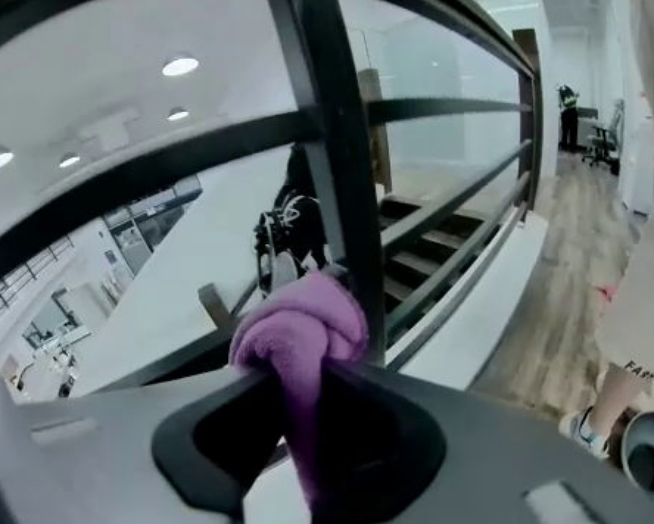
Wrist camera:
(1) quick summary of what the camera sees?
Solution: A purple cloth held at the gripper in front of a dark stair railing, with a white-walled interior, a wood-look floor and people in the background.
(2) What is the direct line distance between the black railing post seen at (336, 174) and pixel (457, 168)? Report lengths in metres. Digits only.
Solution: 3.83
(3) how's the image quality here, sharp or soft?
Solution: It's a bit soft and blurry, with wide-angle distortion bending the straight lines.
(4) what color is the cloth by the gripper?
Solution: Purple
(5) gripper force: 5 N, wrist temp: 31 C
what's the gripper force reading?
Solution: 5 N
